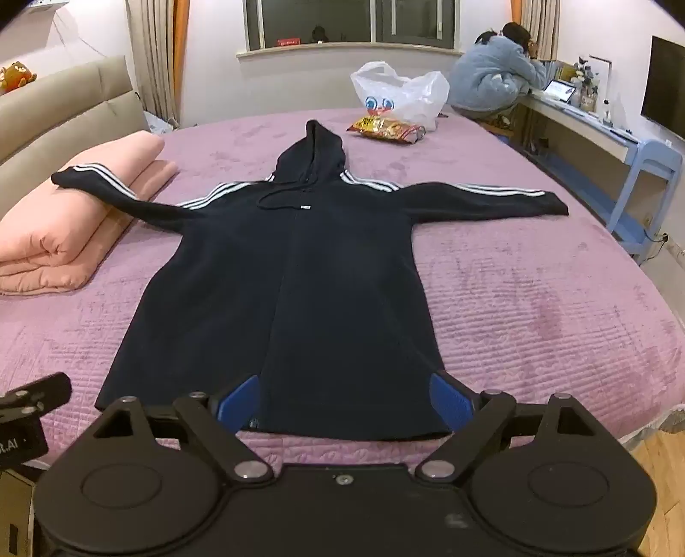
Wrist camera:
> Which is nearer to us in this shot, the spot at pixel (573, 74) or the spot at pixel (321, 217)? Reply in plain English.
Between the spot at pixel (573, 74) and the spot at pixel (321, 217), the one that comes first in depth is the spot at pixel (321, 217).
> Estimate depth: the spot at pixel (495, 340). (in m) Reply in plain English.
Looking through the camera, the spot at pixel (495, 340) is about 0.43 meters away.
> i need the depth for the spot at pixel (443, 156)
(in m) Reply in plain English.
In camera coordinates, the spot at pixel (443, 156) has a depth of 0.95 meters.
